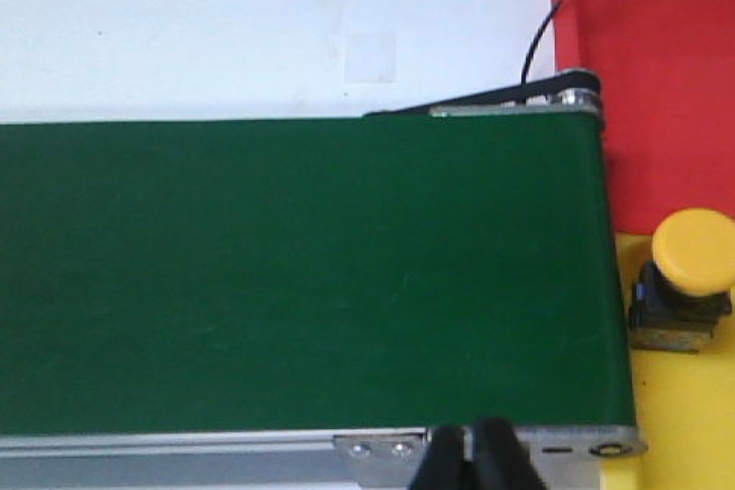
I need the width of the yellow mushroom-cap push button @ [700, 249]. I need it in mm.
~38 mm
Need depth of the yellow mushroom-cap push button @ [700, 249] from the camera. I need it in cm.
~29.3 cm
